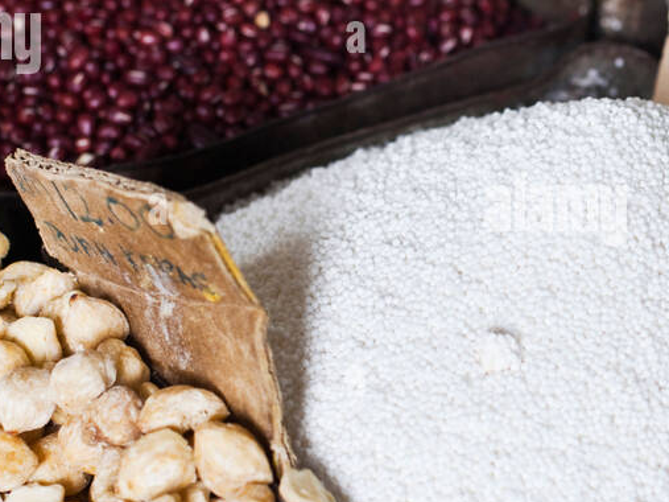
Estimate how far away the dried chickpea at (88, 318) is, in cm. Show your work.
Opposite edges: (58, 323), (128, 323)
Actual size ≈ 2.2 cm
Size in pixels = 128 - 58 = 70 px
Focal length ≈ 1930 px
Distance from the camera = focal length · actual size / size in pixels = 1930 · 2.2 / 70 = 60.7 cm
